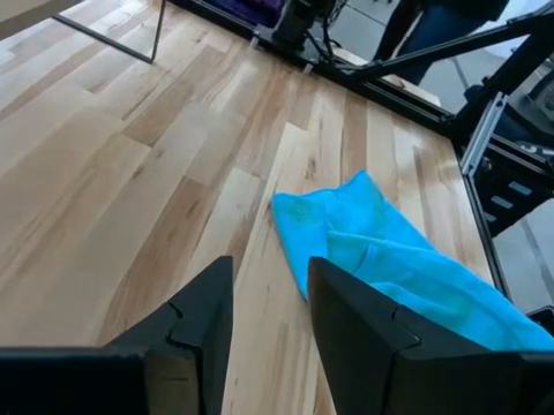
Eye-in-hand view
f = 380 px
Can you tell how far the surface at (342, 85) is from the camera? Reply in plain English.
Approximately 721 mm.
Estimate how far from the lens the surface at (377, 316) is. Reply in plain English.
Depth: 71 mm.
Is the surface at (266, 170) more distant from the camera than 300 mm? True or false?
true
From the camera, how far is the surface at (193, 97)? Reply in plain English.
495 mm from the camera.
In this image, which is closer: the surface at (59, 241) or the surface at (489, 318)? Reply in plain English.
I'd say the surface at (59, 241).
